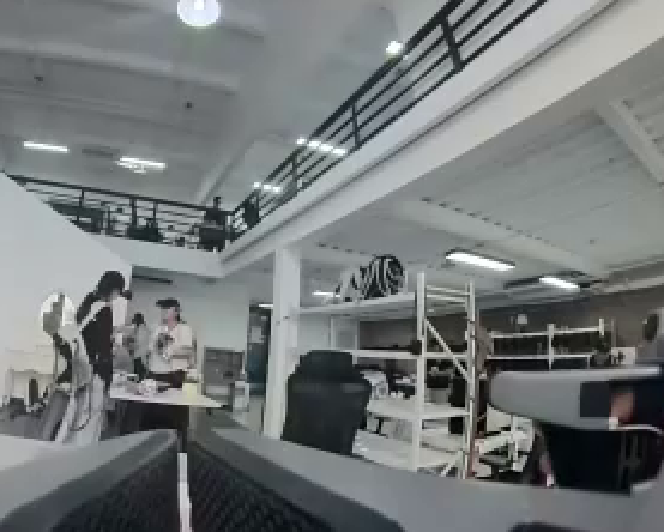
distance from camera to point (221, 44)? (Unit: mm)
5311
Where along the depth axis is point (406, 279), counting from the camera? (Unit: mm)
3223
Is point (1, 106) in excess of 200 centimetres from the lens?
Yes.
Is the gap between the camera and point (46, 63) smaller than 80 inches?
No.
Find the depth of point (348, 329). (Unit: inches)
359.9
